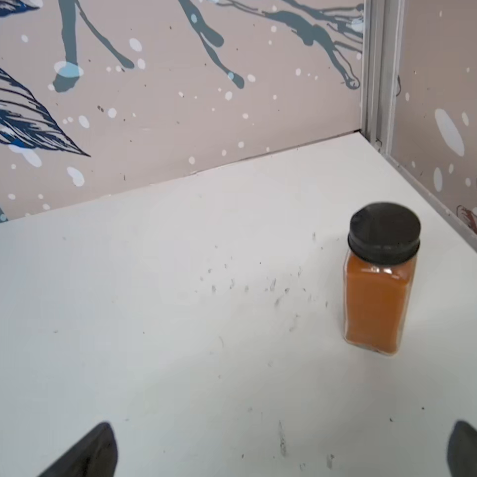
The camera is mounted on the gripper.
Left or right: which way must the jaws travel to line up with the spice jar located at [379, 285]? Going by the photo, right.
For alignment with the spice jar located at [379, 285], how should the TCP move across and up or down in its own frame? Move 5.9 centimetres to the right and 2.4 centimetres down.
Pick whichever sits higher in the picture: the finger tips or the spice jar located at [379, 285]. The spice jar located at [379, 285] is higher in the picture.
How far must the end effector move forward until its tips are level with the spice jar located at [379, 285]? Approx. 11.4 centimetres.
